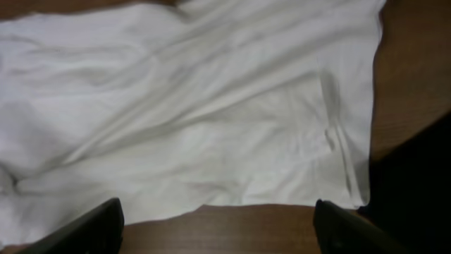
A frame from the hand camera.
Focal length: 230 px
Is the white cloth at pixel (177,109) to your left, gripper-wise?
Options: Yes | No
Yes

How far should I advance the hand so its fingertips are level with the white cloth?
Options: 154 mm | 42 mm | 80 mm
154 mm

